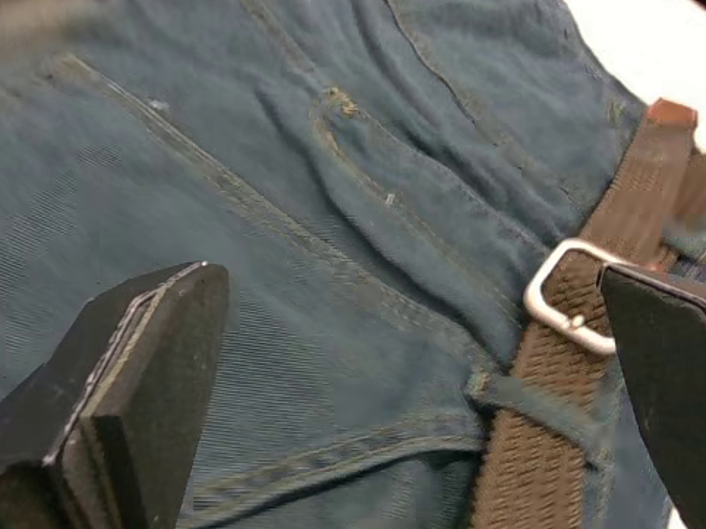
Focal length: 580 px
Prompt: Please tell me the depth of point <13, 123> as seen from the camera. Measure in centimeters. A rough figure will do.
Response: Around 20 cm.

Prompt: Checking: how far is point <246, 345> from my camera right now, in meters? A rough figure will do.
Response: Around 0.18 m.

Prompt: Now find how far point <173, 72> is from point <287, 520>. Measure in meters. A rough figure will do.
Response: Around 0.18 m.

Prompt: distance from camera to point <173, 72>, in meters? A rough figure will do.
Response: Around 0.24 m.

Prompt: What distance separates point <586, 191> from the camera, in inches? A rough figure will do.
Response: Around 12 in.

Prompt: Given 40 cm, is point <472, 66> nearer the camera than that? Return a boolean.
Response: True

